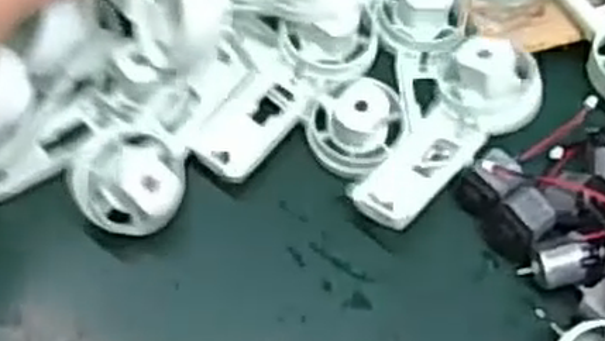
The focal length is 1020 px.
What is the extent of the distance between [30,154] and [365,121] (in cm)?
13.3

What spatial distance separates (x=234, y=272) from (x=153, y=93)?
0.076m

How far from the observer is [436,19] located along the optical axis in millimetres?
437

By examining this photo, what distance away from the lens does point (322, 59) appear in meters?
0.412

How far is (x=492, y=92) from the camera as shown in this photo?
39.7 centimetres

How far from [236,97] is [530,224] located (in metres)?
0.127

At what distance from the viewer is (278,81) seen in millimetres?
419

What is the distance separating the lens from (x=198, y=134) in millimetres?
404

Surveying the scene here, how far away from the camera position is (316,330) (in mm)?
380

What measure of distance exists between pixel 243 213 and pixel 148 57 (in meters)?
0.071

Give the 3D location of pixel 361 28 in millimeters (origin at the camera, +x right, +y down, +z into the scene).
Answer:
(24, -58, 415)

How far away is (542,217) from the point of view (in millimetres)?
390

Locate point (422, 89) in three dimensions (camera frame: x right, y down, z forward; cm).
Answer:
(5.0, -3.4, 42.7)

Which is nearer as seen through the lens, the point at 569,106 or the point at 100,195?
the point at 100,195

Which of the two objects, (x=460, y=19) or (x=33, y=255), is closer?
(x=33, y=255)

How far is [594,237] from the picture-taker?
38.2cm

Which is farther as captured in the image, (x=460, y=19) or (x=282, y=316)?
(x=460, y=19)

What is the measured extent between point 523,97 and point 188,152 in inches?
5.28

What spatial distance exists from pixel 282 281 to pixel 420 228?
0.058m

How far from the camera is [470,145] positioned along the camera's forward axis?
399 mm

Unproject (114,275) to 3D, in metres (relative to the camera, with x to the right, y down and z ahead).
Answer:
(-0.071, 0.040, 0.388)
